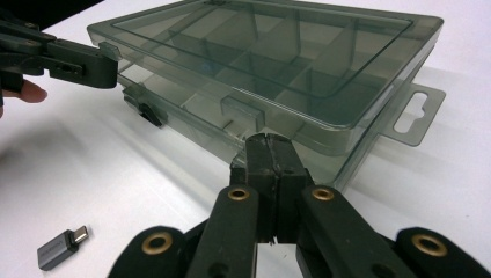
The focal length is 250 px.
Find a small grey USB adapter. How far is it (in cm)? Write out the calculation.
Pixel: (61, 248)
Edge pixels: (55, 237), (69, 256)
Apparent size = √((69 - 55)² + (256 - 237)²) = 24 px
Actual size ≈ 1.4 cm
Depth = focal length · actual size / apparent size = 250 · 1.4 / 24 = 14.6 cm
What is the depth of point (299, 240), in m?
0.075
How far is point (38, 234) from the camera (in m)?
0.162
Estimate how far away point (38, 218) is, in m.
0.170
